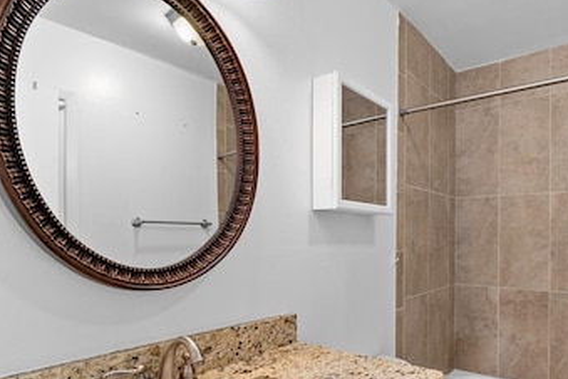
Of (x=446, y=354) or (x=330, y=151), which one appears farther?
(x=446, y=354)

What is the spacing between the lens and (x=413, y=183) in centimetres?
190

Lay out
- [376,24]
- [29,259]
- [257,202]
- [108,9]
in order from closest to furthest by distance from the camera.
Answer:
[29,259] < [108,9] < [257,202] < [376,24]

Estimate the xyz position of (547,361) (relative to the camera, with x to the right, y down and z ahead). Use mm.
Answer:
(1486, 963, 1739)

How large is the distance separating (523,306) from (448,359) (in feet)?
1.85

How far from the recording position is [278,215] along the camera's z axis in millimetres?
1254

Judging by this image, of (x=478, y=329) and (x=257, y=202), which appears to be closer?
(x=257, y=202)

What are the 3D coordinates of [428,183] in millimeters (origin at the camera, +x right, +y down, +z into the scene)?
(818, -29, 2020)

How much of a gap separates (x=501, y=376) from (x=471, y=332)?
0.31m

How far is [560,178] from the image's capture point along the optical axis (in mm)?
1859

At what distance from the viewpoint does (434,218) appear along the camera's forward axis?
80.8 inches

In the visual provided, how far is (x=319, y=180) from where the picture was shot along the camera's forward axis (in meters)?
1.35

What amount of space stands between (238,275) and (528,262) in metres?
1.73

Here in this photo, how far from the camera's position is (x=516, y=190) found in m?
2.02

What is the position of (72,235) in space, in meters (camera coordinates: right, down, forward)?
(-0.39, 0.11, 0.86)

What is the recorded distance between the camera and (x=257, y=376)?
36.2 inches

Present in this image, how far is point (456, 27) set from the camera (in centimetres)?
200

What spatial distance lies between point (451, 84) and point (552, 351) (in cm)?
174

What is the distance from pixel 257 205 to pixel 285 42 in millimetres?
546

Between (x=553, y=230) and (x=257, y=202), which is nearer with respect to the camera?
(x=257, y=202)

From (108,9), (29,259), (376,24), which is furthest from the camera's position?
(376,24)

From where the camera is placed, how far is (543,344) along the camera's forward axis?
177 cm

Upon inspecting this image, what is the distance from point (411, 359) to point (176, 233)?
4.51ft
